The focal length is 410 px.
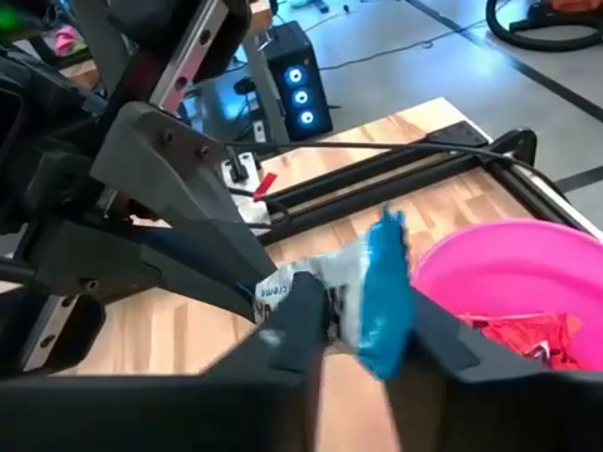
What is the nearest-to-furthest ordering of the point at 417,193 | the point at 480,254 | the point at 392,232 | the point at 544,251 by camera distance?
the point at 392,232
the point at 544,251
the point at 480,254
the point at 417,193

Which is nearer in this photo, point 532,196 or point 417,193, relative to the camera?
point 532,196

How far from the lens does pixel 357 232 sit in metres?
0.493

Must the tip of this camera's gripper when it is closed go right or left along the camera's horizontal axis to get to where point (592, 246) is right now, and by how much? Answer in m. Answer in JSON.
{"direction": "right", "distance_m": 0.182}

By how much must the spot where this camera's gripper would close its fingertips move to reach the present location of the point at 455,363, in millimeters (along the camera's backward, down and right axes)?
(47, 3, 9)

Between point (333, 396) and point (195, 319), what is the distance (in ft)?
0.618

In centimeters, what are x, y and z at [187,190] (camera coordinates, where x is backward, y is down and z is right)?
(-14.4, -1.2, -3.9)

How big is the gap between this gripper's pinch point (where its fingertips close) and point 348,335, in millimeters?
29

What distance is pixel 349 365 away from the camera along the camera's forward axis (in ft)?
1.240

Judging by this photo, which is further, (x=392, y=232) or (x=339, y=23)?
(x=339, y=23)

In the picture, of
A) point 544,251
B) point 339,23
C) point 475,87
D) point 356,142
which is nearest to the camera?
point 544,251

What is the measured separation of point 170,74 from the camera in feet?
0.499

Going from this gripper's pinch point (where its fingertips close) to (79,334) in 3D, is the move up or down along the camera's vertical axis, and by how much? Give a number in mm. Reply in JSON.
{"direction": "down", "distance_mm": 32}

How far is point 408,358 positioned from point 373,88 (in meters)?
2.544

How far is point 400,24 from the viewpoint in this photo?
2.997 m

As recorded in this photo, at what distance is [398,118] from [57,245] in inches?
23.02

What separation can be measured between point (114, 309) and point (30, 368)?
369 mm

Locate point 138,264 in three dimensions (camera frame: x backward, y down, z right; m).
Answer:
(-0.147, 0.013, -0.057)

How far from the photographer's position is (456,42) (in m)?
2.583

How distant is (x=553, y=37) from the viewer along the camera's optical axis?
2.289 meters

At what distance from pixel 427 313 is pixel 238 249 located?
0.251 feet

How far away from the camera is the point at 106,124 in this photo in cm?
14.8

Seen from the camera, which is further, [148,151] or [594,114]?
[594,114]

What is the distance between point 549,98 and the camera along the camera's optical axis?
1923mm

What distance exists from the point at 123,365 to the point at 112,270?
0.354 meters

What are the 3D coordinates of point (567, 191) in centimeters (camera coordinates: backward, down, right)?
(-149.9, -13.1, 100.7)

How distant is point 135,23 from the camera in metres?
0.132
